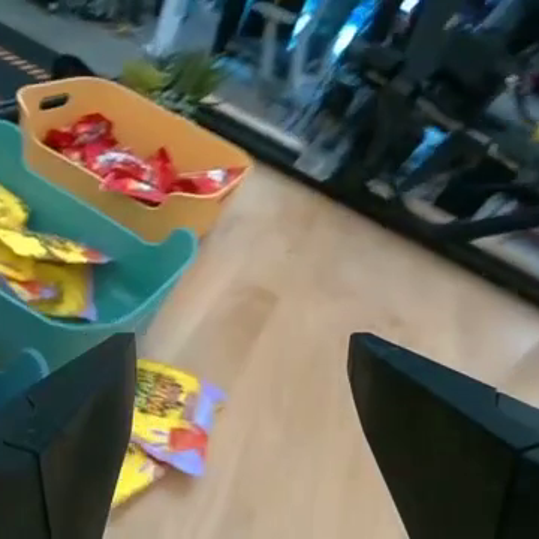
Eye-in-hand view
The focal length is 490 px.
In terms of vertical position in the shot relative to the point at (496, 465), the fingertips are further up.
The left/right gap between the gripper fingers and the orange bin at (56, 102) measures 0.152 metres to the left.
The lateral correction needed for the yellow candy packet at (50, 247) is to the left.
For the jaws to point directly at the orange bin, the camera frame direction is up.
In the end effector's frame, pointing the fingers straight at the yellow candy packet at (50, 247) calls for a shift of 0.110 metres to the left and 0.038 metres down.
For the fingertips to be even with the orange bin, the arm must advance 0.407 metres.
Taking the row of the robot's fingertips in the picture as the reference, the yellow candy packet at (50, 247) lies above it.
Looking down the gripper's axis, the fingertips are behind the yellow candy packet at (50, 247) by 0.213 metres.
